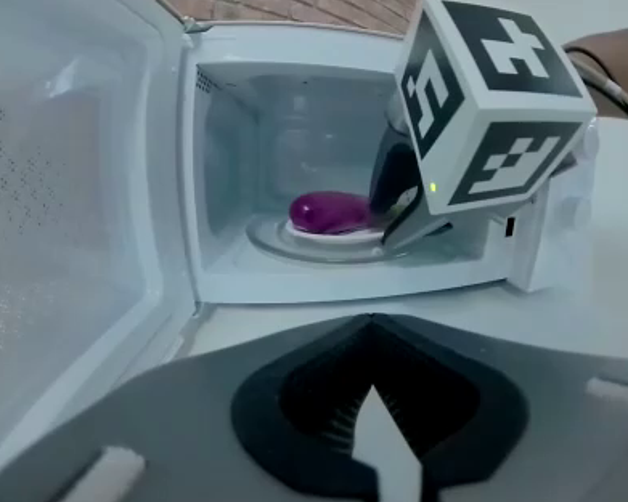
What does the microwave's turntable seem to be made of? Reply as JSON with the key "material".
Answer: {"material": "glass"}
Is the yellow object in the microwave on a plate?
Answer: Yes, but it's purple, not yellow.
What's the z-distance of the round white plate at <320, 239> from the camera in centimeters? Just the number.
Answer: 24.9
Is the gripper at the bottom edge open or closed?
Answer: It looks closed, with its jaws meeting at the tip.
